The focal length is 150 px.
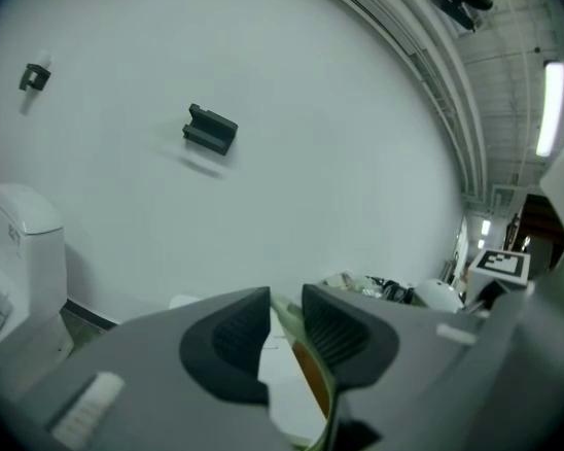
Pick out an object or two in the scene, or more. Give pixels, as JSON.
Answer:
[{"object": "toilet brush", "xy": [287, 319]}]

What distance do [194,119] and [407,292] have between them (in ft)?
3.76

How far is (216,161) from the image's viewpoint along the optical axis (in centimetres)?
52.1

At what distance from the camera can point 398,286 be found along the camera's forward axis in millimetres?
612

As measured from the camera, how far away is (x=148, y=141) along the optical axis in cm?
40.9

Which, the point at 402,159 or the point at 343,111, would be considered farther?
the point at 402,159

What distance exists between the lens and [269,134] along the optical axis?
1.822 feet

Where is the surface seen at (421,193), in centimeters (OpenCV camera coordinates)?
(116.6, -24.6, 101.8)

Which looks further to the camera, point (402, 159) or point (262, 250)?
point (402, 159)

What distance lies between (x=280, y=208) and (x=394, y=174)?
81.1cm

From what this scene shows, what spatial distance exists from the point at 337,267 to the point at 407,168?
0.86 m

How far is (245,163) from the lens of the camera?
55.7cm

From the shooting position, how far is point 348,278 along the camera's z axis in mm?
822

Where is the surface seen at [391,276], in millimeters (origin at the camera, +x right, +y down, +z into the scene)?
(894, 434, 1102)

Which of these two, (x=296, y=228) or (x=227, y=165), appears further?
(x=296, y=228)

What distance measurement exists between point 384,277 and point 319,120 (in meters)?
1.18

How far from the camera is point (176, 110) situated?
1.359 feet

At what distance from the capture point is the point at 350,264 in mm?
877
